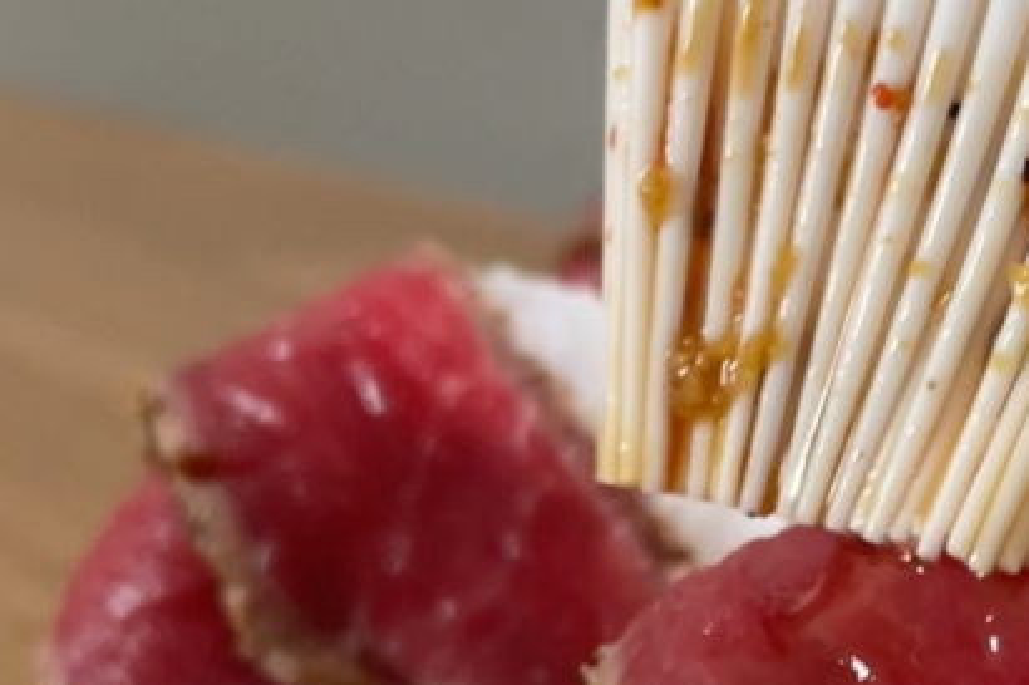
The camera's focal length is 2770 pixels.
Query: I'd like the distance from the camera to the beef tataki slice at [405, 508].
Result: Depth: 10.9 in.
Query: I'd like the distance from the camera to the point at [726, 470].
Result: Depth: 8.4 in.
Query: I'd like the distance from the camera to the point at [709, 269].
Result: Depth: 8.3 in.
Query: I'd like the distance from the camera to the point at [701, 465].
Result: Depth: 8.5 in.
